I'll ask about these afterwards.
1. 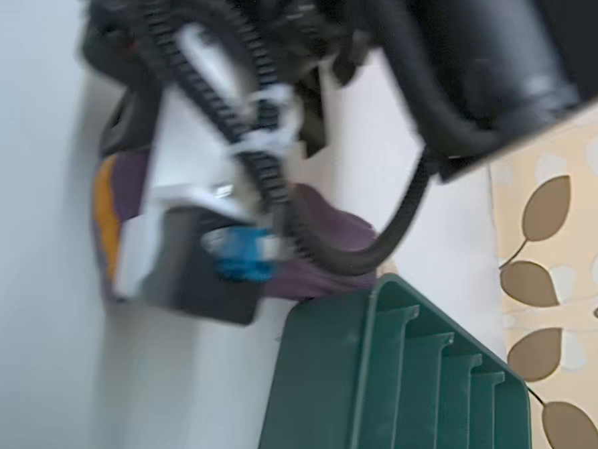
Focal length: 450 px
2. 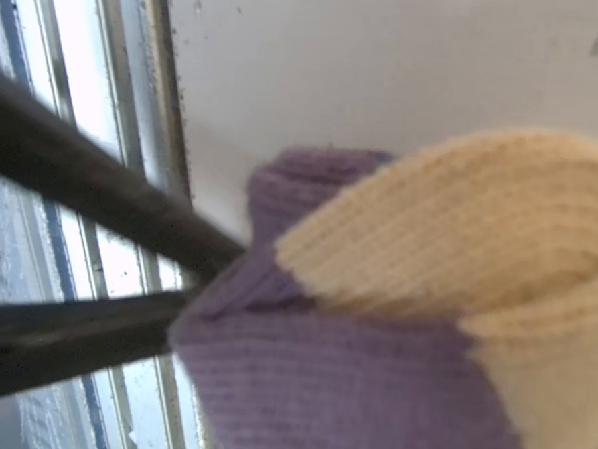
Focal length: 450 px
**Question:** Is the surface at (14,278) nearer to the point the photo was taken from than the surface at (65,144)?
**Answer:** nope

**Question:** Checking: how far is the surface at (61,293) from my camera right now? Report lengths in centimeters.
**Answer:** approx. 18.7 centimetres

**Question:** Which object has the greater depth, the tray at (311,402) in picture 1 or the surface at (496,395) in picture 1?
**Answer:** the surface at (496,395) in picture 1

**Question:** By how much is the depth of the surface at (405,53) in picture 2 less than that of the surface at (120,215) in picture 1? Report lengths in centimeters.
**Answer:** 15.0 centimetres

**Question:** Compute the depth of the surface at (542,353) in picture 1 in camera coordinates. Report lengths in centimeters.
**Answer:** approx. 63.8 centimetres

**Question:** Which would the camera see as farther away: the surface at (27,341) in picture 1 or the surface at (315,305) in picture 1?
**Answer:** the surface at (315,305) in picture 1

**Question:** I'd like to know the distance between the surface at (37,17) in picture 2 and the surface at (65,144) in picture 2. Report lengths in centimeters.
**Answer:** approx. 8.7 centimetres

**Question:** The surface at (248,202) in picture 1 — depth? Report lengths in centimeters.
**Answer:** approx. 15.6 centimetres

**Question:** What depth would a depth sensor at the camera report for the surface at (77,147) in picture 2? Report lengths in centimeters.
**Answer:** approx. 8.7 centimetres

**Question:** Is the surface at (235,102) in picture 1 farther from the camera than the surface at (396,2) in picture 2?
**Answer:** yep

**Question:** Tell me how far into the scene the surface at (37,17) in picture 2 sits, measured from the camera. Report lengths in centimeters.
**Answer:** approx. 15.2 centimetres

